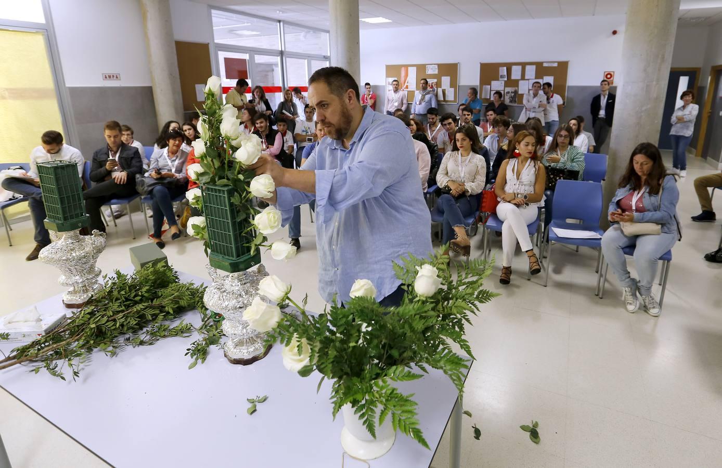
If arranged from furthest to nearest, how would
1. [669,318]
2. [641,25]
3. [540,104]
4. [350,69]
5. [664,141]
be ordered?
1. [664,141]
2. [540,104]
3. [350,69]
4. [641,25]
5. [669,318]

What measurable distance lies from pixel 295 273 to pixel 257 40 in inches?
310

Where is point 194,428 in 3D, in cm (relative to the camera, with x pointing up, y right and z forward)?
(-55, -47, 129)

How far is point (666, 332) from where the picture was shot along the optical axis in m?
3.24

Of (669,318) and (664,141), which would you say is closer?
(669,318)

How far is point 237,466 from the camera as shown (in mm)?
1153

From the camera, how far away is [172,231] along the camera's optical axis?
536 cm

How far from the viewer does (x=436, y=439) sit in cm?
118

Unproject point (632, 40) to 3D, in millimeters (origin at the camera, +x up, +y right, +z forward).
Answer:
(1940, 2721, 4512)

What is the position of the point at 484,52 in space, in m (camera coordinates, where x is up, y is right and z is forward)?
(4.66, 3.16, 11.58)

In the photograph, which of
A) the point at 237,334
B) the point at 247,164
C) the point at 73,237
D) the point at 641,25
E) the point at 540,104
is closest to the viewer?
the point at 247,164

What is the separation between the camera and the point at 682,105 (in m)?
8.70

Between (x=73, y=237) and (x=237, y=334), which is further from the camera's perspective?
(x=73, y=237)

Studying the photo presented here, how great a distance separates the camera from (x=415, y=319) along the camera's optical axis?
1.04 m

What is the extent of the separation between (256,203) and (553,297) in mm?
3378

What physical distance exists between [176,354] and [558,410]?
6.56 feet

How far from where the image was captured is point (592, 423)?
235cm

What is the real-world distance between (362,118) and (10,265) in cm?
470

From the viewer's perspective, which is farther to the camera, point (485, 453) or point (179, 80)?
point (179, 80)

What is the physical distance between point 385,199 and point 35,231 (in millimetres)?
5074

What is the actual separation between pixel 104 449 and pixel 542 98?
36.9ft

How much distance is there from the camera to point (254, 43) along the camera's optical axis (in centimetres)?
1019

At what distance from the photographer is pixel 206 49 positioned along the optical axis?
848 centimetres
